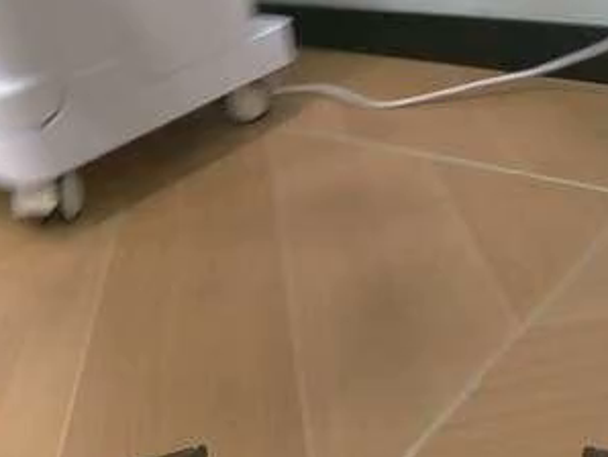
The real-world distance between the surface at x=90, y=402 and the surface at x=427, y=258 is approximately 254 mm.
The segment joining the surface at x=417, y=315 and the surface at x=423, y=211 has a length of 147 mm.
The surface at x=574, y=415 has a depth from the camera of 422 mm.
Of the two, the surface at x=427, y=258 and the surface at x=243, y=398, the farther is the surface at x=427, y=258.
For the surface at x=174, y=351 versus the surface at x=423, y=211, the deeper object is the surface at x=423, y=211.
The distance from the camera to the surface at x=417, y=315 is 524 mm.
